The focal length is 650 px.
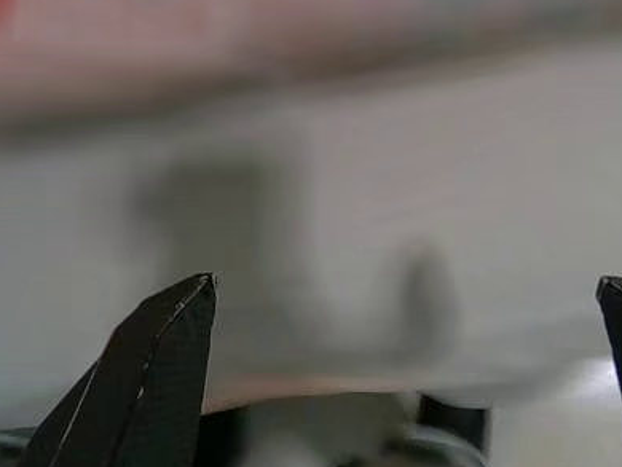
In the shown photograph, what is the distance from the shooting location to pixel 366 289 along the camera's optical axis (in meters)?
0.218

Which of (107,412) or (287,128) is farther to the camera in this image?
(287,128)

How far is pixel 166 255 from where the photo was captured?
0.777 feet

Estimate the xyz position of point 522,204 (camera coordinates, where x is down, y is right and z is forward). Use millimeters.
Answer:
(-9, 68, 204)

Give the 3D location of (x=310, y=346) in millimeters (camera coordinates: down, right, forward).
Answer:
(40, 0, 231)

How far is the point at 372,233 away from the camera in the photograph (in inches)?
8.47

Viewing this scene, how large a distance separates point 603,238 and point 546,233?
0.018 metres

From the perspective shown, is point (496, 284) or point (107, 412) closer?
point (107, 412)

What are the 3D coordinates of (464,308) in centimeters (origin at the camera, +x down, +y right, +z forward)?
(2.5, 5.2, 21.4)

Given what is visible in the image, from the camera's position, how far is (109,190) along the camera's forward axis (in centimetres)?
24.1

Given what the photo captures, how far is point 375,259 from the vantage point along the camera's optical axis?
0.708ft

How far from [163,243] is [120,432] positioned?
0.547ft

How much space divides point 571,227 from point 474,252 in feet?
0.104

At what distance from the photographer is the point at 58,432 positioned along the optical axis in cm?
7.5

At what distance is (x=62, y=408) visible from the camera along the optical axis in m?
0.078

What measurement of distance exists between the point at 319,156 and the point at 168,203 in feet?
0.194

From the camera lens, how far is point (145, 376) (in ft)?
0.269

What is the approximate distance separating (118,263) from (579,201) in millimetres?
161

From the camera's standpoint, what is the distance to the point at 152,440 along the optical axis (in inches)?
3.21

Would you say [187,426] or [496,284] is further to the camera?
[496,284]
